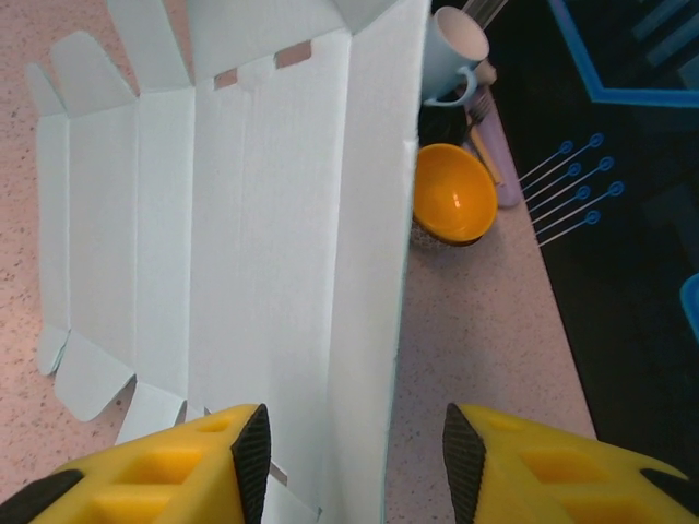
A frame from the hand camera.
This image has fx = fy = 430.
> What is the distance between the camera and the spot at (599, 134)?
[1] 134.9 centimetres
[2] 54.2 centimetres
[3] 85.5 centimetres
2
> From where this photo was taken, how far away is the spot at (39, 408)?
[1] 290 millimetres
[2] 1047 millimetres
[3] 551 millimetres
1
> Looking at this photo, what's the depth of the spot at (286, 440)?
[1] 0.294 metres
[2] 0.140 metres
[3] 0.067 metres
2
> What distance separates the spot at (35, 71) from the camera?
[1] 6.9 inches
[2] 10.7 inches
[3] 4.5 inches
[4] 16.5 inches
2
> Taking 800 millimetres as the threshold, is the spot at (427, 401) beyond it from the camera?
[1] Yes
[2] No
2
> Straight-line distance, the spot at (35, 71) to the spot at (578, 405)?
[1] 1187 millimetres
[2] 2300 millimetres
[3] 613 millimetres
3
